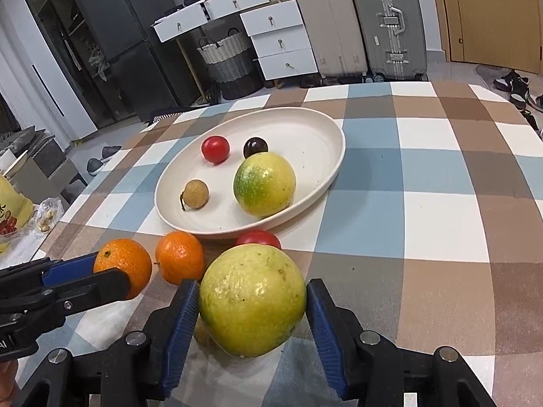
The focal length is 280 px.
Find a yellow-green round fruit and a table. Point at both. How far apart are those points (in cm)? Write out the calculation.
Yellow-green round fruit: pixel (252, 299), depth ≈ 9.8 cm
Table: pixel (463, 223), depth ≈ 15.9 cm
Offset across the image ≈ 15.8 cm
Depth offset = 15.9 − 9.8 = 6.1 cm
Total distance = √(offset across the image² + depth offset²) = √(15.8² + 6.1²) = 16.9 cm
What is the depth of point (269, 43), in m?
1.44
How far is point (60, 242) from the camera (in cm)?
34.9
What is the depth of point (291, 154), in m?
0.28
